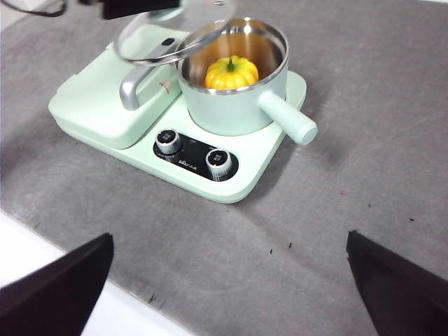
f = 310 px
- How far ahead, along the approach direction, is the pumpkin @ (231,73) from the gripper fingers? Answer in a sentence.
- The forward distance from the fingertips along the approach axis to the pumpkin @ (231,73) is 0.375 m.
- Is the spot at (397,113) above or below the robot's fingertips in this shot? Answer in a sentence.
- In the shot, the spot at (397,113) is above the robot's fingertips.
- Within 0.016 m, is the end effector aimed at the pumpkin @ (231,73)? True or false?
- False
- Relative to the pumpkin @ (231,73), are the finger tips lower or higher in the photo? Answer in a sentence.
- The finger tips are lower in the photo.
